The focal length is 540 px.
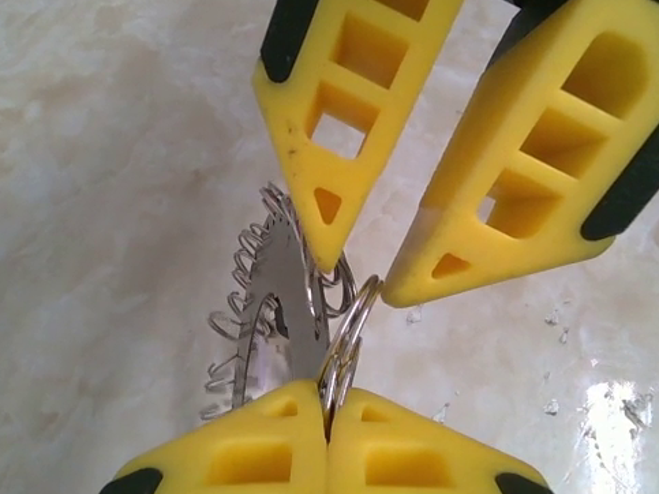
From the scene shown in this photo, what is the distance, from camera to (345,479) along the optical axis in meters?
0.064

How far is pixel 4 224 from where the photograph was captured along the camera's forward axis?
0.308 metres

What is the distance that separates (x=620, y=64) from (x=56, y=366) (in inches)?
10.75

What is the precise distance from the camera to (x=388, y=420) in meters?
0.079

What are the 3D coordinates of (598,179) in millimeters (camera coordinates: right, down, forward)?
(43, -11, 84)

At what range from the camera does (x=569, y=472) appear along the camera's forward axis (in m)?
0.246

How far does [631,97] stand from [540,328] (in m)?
0.220

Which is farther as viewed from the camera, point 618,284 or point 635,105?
point 618,284

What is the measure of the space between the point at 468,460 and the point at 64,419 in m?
0.240

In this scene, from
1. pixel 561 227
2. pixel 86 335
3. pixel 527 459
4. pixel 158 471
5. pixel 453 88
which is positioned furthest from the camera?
pixel 453 88

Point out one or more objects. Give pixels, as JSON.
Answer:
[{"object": "keyring", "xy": [356, 313]}, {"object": "flat silver blade", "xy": [281, 310]}]

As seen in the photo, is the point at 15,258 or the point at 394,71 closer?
the point at 394,71

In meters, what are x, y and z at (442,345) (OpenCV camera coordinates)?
(0.057, 0.050, 0.276)

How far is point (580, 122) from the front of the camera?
81 mm

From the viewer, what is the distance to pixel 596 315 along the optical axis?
285mm

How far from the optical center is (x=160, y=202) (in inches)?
12.49

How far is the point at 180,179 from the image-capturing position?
1.071ft

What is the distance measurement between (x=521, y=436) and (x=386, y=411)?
7.88 inches
